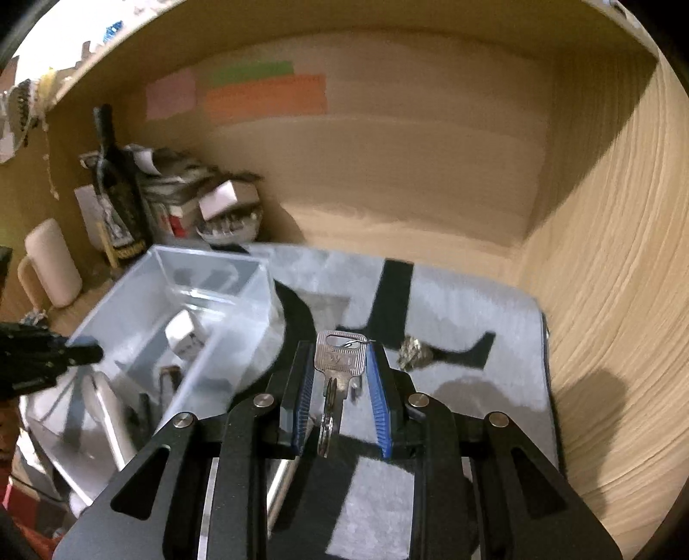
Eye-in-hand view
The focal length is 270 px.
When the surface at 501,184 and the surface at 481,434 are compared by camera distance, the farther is the surface at 501,184.
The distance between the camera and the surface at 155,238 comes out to 35.6 centimeters.
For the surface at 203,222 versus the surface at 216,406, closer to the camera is the surface at 216,406.
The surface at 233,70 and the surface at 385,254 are 39.2 centimeters apart.
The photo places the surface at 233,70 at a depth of 28.4 centimeters.
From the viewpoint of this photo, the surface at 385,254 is 41.9 centimeters away.
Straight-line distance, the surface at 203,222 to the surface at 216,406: 29.8 centimeters.
